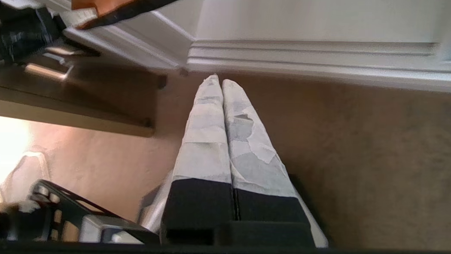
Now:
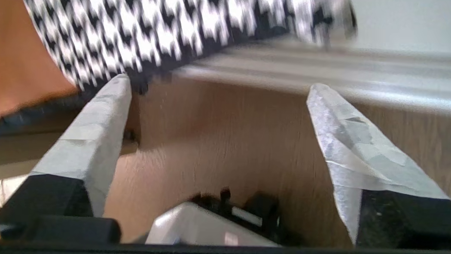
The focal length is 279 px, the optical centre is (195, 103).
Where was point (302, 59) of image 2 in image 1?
[295, 48]
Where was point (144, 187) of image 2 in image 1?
[152, 173]
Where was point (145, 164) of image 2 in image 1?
[156, 150]
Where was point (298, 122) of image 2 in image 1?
[291, 104]
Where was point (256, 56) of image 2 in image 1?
[260, 48]
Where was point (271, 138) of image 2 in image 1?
[269, 118]
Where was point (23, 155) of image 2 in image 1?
[65, 112]
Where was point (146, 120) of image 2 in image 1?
[162, 110]
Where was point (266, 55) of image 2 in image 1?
[268, 47]
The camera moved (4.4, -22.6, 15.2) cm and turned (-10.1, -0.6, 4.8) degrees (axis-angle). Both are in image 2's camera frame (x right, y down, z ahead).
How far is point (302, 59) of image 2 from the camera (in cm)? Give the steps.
Same point in image 1: (295, 48)
Lens distortion: small
Corrected for the turn = (295, 48) rotated by (10.1, 0.6, -4.8) degrees = (297, -15)
Disparity in y = -15 − 59 = -74 px
Pixels from centre = -15 − 103 = -118 px
Depth = (focal length × move down − pixels from centre × move ahead) / disparity = (279 × (-22.6) − (-118) × 15.2) / (-74) = (-6305.4 − (-1793.6)) / (-74) = -4511.8 / (-74) = 61.0 cm
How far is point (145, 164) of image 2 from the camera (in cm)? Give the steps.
Same point in image 1: (156, 150)
Lens distortion: small
Corrected for the turn = (156, 150) rotated by (10.1, 0.6, -4.8) degrees = (161, 103)
Disparity in y = 103 − 164 = -61 px
Pixels from centre = 103 − 103 = 0 px
Depth = (focal length × move down − pixels from centre × move ahead) / disparity = (279 × (-22.6) − 0 × 15.2) / (-61) = (-6305.4 − 0) / (-61) = -6305.4 / (-61) = 103.4 cm
